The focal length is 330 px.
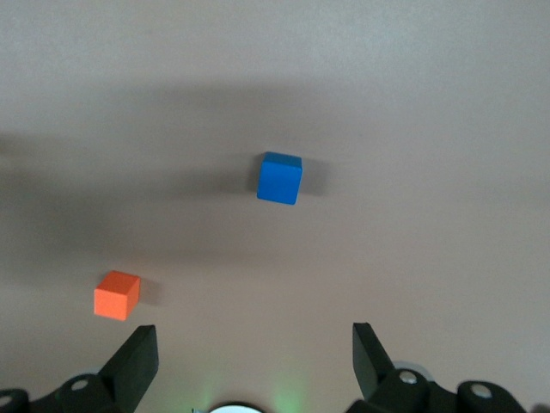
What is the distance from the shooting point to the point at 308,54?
391 millimetres

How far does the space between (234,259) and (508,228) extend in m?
0.397

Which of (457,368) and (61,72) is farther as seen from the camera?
(457,368)

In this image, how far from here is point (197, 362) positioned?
605 millimetres

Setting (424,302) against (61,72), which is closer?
(61,72)

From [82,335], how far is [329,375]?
1.487 feet

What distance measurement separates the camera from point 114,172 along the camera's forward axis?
466 millimetres

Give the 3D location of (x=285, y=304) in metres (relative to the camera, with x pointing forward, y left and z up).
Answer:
(0.539, -0.014, -0.156)

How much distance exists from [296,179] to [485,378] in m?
0.507

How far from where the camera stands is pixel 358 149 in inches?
17.01

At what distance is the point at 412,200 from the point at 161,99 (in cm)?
35.9

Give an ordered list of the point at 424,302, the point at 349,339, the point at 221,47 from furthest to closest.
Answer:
the point at 349,339
the point at 424,302
the point at 221,47

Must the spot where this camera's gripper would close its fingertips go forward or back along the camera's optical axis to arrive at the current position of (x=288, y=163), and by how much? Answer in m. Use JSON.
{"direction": "forward", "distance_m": 0.247}

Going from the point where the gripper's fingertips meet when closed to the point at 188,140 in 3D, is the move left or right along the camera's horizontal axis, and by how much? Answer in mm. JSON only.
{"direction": "left", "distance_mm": 107}

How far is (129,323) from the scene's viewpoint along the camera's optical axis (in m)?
0.577

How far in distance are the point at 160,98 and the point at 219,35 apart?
108mm

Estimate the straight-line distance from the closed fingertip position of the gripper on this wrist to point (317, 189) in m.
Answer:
0.313

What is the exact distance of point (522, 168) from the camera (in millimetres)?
428

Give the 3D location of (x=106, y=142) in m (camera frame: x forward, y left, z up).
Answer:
(0.449, 0.232, 0.089)

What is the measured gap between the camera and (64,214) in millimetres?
497

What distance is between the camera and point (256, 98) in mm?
415

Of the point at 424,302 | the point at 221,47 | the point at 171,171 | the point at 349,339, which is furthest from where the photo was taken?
the point at 349,339

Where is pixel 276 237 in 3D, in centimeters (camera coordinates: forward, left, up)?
(49.1, 0.1, -4.4)

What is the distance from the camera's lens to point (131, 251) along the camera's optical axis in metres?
0.518

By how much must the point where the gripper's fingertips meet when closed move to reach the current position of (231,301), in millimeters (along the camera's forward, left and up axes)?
(380, 64, -93)

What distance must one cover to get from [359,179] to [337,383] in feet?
1.282

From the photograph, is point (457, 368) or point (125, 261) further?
point (457, 368)
